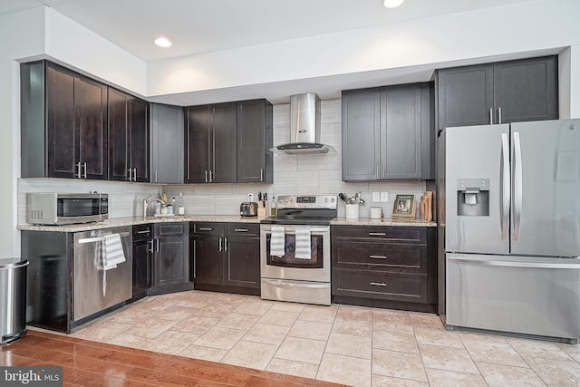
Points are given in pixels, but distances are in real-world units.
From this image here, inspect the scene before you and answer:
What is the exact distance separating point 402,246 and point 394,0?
2213mm

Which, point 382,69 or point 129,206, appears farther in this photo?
point 129,206

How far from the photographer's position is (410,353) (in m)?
2.26

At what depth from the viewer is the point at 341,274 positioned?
3246mm

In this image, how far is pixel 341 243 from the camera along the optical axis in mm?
3252

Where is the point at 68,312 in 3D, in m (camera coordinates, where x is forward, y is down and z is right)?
(2.58, 1.01, -1.88)

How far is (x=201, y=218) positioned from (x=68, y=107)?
1738 millimetres

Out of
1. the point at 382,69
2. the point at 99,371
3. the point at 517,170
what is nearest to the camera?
the point at 99,371

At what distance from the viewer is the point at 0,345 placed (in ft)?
7.82

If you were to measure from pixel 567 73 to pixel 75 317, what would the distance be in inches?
184

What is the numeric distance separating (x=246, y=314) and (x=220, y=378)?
3.45 ft

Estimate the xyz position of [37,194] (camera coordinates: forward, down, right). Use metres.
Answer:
(2.73, 0.01, -2.26)

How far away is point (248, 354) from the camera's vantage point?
7.39 feet

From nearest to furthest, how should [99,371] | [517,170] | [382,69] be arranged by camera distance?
[99,371] → [517,170] → [382,69]

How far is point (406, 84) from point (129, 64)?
314 cm

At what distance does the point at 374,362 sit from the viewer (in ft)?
7.02

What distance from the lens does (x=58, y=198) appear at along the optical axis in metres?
2.67

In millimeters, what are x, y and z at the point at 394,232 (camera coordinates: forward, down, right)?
(3084, 396, 1062)

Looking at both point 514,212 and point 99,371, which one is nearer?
point 99,371

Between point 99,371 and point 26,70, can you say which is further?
point 26,70

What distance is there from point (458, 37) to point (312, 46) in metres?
1.35

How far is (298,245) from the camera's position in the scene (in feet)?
10.8

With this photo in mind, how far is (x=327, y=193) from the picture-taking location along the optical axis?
3904 millimetres
